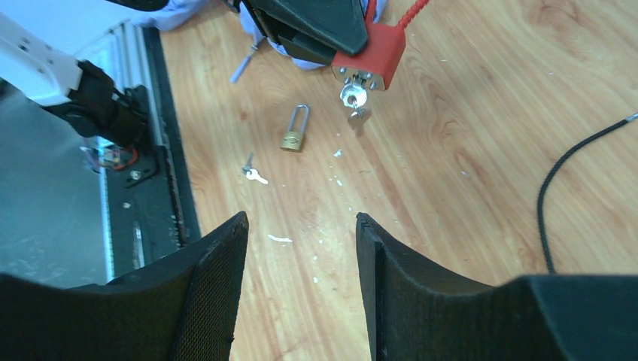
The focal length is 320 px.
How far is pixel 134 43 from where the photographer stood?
66.8cm

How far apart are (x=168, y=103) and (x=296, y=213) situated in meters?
0.34

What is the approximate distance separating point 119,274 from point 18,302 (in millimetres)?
527

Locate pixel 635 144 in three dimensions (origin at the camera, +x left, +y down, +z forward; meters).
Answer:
(-0.336, -0.036, 0.338)

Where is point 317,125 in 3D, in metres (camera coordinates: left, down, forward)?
(-0.003, -0.075, 0.465)

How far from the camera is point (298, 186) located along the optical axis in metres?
0.44

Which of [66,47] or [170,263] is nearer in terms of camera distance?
[170,263]

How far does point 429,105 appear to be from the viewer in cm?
42.3

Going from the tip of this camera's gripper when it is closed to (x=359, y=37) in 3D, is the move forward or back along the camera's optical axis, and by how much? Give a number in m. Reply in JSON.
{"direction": "forward", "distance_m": 0.023}

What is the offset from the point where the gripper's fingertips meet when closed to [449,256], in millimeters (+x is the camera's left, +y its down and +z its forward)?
(-154, 67, 208)

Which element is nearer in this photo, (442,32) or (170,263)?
(170,263)

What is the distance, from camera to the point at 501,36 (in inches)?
16.67

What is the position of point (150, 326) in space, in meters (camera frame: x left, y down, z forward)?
(0.032, 0.028, 0.061)

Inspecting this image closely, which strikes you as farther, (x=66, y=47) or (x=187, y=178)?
(x=66, y=47)

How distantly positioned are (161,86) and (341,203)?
424 millimetres

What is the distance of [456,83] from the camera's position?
421mm

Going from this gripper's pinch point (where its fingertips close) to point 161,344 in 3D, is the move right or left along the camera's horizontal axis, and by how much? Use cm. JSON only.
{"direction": "left", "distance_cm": 2.6}

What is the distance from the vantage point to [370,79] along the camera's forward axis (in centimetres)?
17.6

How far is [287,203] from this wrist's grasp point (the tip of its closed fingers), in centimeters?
29.2

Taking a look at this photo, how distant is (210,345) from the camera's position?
9.6cm

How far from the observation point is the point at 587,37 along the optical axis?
15.33 inches

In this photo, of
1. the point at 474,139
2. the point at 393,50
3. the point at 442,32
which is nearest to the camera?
the point at 393,50

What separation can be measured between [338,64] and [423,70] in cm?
30.9

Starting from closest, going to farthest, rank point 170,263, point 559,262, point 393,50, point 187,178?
point 170,263 → point 393,50 → point 559,262 → point 187,178

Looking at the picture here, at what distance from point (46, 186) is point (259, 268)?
47.9cm

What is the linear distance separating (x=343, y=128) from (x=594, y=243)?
0.30 metres

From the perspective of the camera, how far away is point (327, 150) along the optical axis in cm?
44.7
